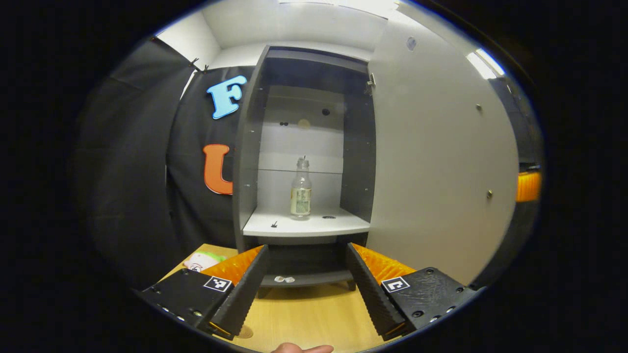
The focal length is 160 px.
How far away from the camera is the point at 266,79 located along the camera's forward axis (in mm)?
413

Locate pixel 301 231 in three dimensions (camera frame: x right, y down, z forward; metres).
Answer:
(-0.025, 0.139, 0.345)

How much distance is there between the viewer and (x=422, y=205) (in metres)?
0.23

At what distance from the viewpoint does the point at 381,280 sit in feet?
0.25

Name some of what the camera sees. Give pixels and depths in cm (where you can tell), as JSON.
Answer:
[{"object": "opened door", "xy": [441, 171]}, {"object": "round coaster", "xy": [244, 332]}, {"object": "grey cabinet", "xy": [250, 162]}, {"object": "clear bottle", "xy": [300, 189]}, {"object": "pink plush toy", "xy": [200, 260], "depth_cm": 39.3}]

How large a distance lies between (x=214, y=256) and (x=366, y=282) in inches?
24.35

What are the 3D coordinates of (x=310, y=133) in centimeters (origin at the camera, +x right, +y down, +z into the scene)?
(-0.7, -21.2, 62.3)

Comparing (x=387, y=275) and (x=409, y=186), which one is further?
(x=409, y=186)

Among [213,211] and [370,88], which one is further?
[213,211]

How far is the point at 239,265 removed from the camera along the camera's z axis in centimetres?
9.4

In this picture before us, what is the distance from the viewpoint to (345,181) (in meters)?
0.61

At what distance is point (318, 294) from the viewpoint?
0.44 meters

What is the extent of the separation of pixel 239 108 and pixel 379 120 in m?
0.72

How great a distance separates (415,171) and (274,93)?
0.63m

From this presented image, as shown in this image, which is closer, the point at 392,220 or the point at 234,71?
the point at 392,220

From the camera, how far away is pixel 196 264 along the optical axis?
0.37 metres

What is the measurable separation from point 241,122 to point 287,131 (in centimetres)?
32.0

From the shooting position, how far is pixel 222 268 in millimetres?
83
